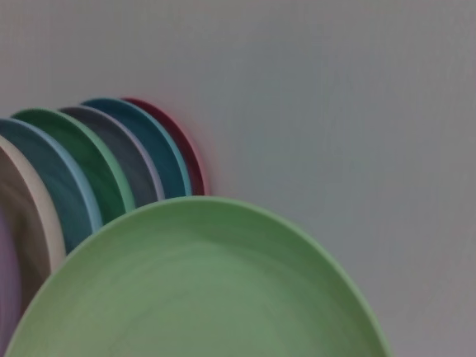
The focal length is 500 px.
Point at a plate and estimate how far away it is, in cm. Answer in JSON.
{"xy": [167, 158], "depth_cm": 47.2}
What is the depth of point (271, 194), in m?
0.487
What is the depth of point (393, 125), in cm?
42.7
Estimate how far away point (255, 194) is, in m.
0.495
